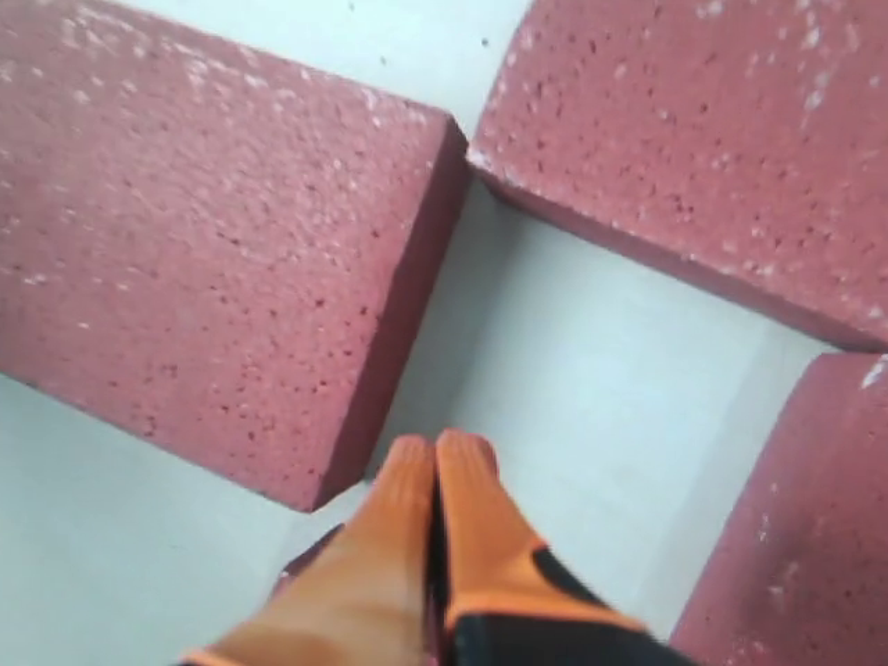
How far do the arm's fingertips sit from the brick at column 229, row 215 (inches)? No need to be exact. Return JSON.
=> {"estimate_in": 5}
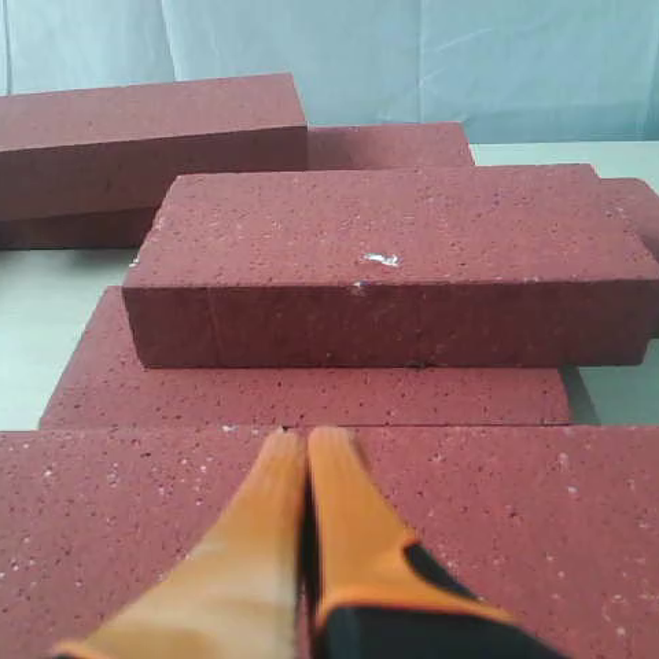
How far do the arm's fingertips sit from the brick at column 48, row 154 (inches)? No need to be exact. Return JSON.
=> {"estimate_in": 15}
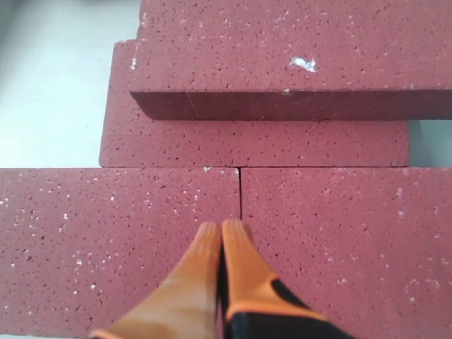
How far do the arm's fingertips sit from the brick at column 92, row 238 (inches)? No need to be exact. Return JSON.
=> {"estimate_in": 7}
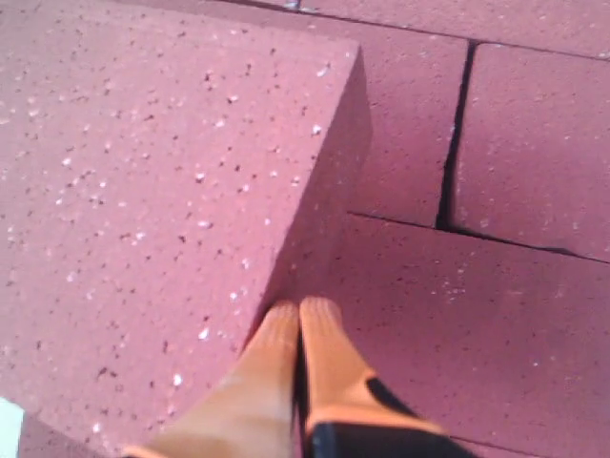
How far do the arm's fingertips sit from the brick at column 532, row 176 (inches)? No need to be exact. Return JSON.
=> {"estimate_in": 8}
